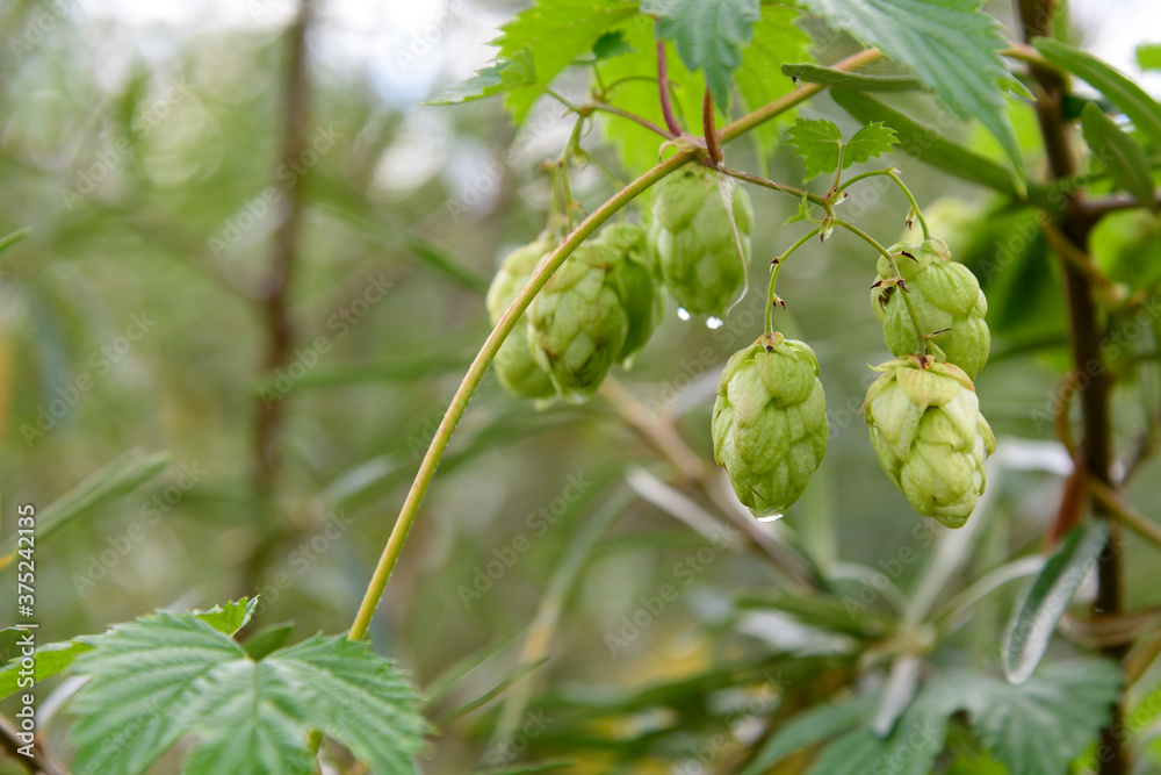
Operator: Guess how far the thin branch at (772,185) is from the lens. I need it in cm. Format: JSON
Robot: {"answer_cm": 22.6}
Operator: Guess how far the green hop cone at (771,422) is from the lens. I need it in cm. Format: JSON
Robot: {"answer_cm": 23.0}
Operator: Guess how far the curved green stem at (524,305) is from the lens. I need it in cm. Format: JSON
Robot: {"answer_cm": 22.4}
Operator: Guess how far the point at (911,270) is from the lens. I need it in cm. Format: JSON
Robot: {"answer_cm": 23.4}
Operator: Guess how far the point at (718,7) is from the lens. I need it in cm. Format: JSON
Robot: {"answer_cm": 21.8}
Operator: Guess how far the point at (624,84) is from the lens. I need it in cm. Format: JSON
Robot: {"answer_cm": 29.4}
